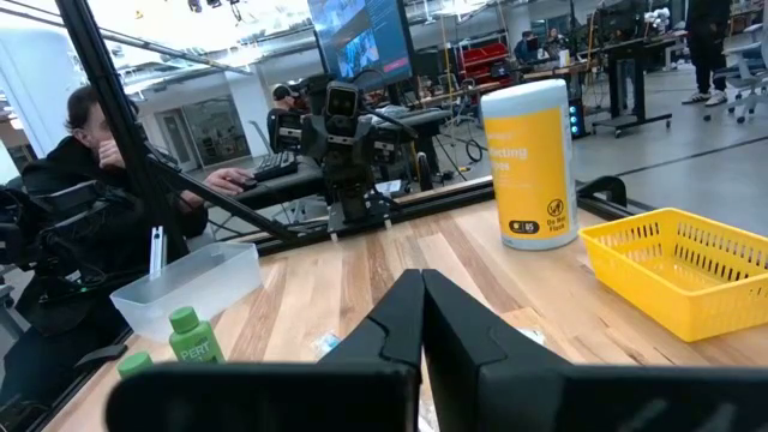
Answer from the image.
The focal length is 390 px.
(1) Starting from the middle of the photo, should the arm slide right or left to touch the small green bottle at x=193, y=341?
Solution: Left.
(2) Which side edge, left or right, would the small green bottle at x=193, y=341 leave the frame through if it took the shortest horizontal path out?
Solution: Left.
